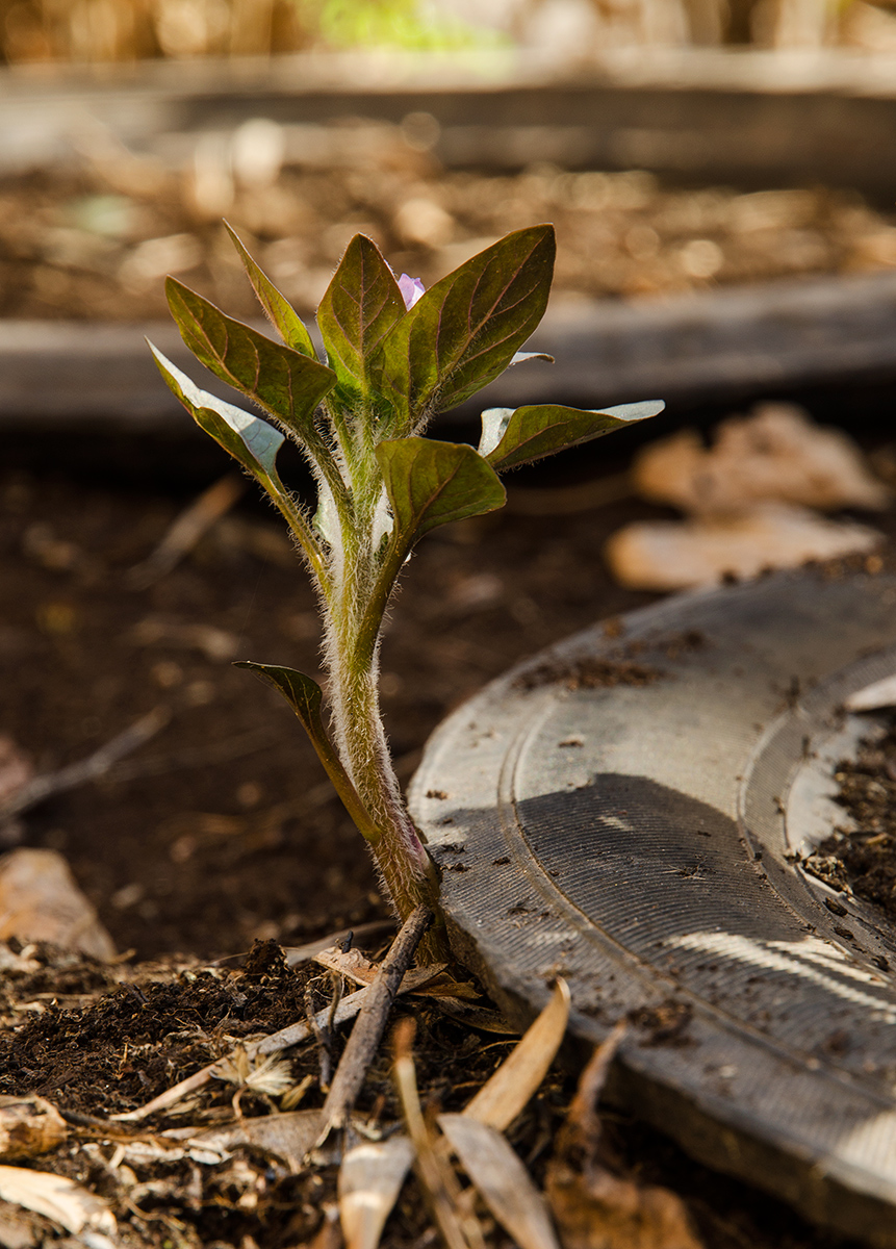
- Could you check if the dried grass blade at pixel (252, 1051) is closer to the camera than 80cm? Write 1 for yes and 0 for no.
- 1
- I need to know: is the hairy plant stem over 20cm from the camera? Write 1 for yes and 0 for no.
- 1
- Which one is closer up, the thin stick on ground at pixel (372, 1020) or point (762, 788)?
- The thin stick on ground at pixel (372, 1020).
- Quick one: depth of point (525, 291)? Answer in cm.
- 32.0cm.
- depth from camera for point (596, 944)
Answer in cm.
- 31.6cm.
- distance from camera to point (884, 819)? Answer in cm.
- 38.8cm.
